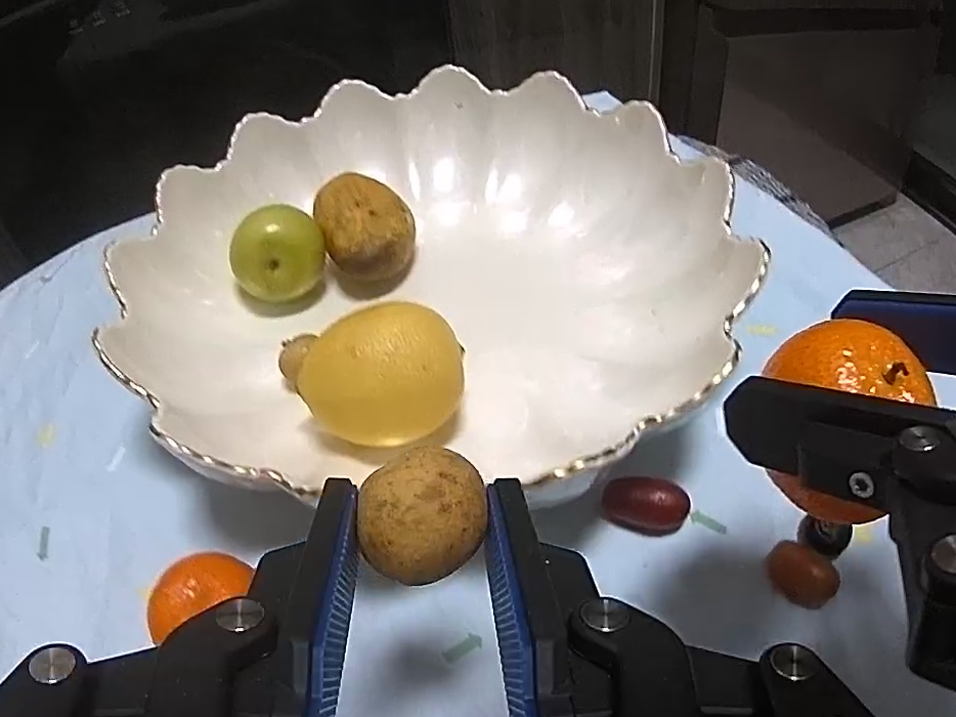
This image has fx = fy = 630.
With the camera held level facing north, which way from centre lies the tangerine at column 198, row 582, west or east? west
Hit the tangerine at column 198, row 582 from its left side, as seen in the image: would it move toward the picture's middle? yes
